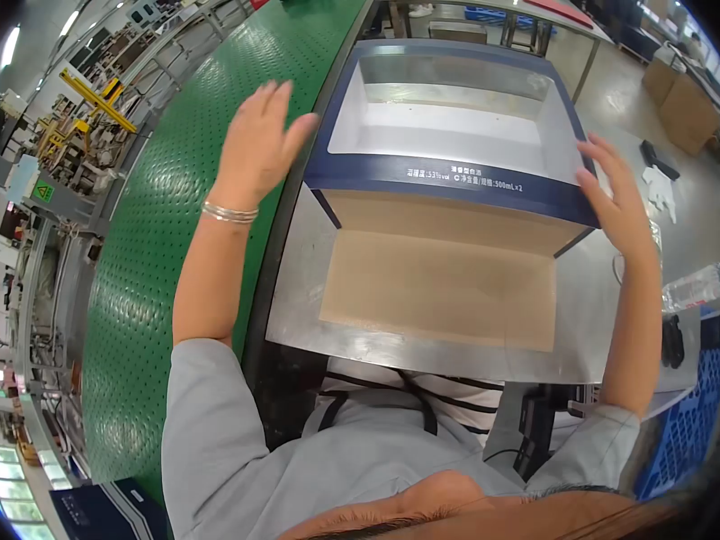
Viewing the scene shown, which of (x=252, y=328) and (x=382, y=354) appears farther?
(x=252, y=328)

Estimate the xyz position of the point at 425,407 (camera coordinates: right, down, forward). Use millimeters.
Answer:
(120, 250, 450)

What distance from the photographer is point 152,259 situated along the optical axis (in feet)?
1.87

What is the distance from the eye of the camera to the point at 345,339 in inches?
16.74

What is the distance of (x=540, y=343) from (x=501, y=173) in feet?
0.88

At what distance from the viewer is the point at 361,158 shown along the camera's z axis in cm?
32.4

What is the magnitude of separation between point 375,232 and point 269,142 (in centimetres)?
24.9

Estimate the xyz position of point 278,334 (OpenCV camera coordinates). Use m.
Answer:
(-0.139, 0.110, 0.447)

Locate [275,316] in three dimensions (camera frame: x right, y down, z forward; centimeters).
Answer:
(-14.7, 8.0, 46.0)

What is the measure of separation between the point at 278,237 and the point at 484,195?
36.3 centimetres

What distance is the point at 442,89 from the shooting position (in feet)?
1.82

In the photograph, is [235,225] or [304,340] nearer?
[235,225]

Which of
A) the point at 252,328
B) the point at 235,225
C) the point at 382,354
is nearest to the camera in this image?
the point at 235,225

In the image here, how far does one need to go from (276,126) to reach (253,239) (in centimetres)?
28.6

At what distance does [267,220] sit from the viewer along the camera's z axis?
509mm

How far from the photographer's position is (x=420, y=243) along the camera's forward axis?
17.54 inches

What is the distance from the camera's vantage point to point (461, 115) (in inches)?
19.43

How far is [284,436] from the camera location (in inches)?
19.84

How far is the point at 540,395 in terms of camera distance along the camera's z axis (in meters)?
0.81

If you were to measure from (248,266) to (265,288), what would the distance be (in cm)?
5.8

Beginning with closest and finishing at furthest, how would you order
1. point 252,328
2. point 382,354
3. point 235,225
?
point 235,225, point 382,354, point 252,328

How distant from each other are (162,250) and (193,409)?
1.695 feet
